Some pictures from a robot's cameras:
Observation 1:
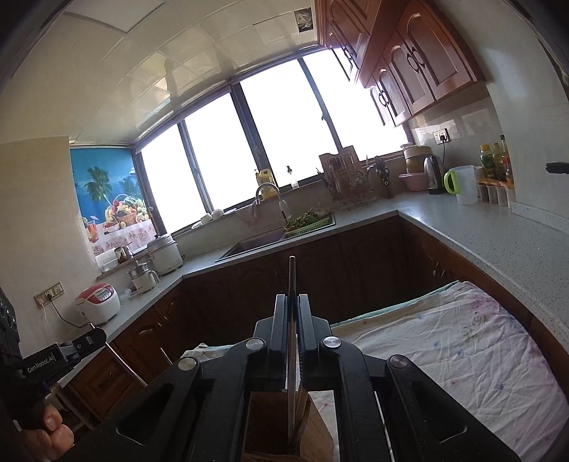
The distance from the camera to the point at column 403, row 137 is 151 cm.
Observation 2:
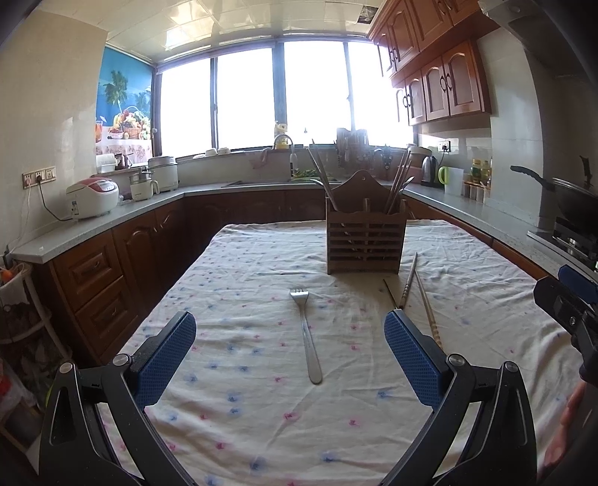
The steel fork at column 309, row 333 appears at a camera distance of 27 cm.
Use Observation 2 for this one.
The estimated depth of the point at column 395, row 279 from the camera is 38 cm.
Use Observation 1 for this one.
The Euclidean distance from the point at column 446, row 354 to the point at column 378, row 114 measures 165 cm.
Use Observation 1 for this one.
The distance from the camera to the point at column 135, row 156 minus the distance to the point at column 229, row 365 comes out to 182 cm.
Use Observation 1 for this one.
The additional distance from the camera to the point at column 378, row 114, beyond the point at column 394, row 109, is 26 cm.
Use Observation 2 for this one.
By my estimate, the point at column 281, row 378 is 21 cm from the camera.
